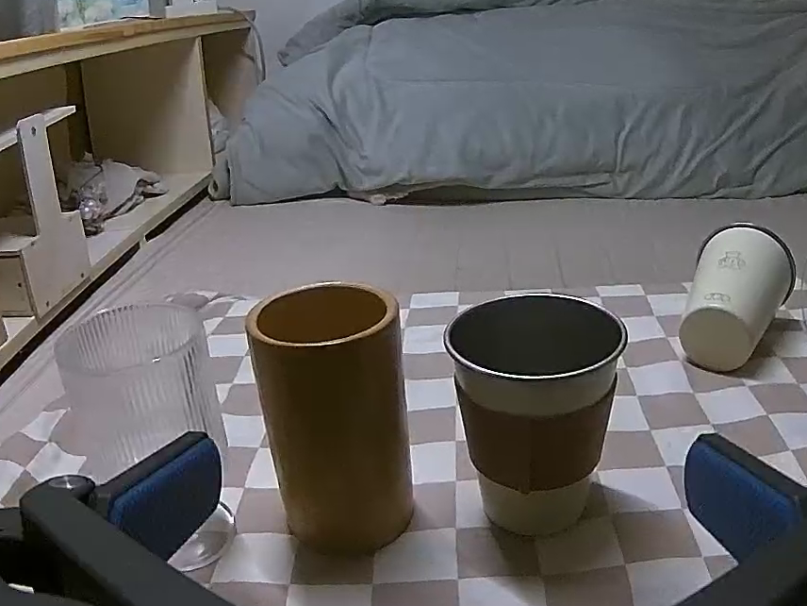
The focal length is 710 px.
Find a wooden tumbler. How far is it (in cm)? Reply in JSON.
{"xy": [325, 345], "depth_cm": 28.7}
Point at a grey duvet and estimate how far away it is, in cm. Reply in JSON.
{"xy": [525, 86], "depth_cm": 115.9}
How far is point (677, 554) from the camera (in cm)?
31.6
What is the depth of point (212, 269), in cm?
84.8
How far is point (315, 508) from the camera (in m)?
0.321
